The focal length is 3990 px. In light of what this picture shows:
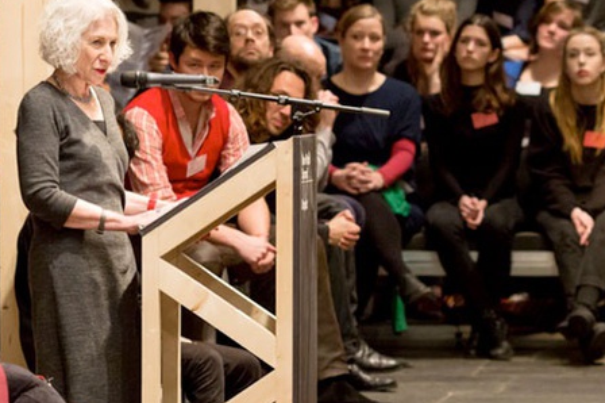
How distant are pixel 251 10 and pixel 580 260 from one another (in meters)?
1.46

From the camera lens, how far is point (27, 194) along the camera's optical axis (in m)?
9.75

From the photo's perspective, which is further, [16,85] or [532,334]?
[532,334]

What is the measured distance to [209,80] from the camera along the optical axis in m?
9.61

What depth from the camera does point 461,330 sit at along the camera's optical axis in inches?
577

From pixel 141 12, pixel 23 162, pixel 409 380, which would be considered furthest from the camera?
pixel 141 12

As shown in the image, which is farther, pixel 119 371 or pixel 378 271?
pixel 378 271

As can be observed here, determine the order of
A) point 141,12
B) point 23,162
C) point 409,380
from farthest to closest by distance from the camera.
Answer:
point 141,12 > point 409,380 > point 23,162

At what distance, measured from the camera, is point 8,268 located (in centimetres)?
1084

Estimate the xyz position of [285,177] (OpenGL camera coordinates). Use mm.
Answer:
(-39, 55, -9286)

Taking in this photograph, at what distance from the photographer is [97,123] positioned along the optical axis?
33.2 ft

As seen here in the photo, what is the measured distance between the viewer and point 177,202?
9.85 m

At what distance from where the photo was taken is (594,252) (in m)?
13.9

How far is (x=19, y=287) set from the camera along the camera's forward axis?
34.9ft

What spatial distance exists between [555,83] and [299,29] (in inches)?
39.8

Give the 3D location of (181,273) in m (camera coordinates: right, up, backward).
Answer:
(-0.29, -0.17, -9.54)

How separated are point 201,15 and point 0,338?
144 cm

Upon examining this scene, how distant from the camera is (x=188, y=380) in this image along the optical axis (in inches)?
400

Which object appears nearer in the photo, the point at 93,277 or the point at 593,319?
the point at 93,277

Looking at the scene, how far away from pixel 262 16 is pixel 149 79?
440 cm

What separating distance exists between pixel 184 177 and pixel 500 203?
11.2 ft

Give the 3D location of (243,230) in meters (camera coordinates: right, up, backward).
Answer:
(-0.16, -0.08, -11.16)

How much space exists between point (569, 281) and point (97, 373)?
14.3 ft
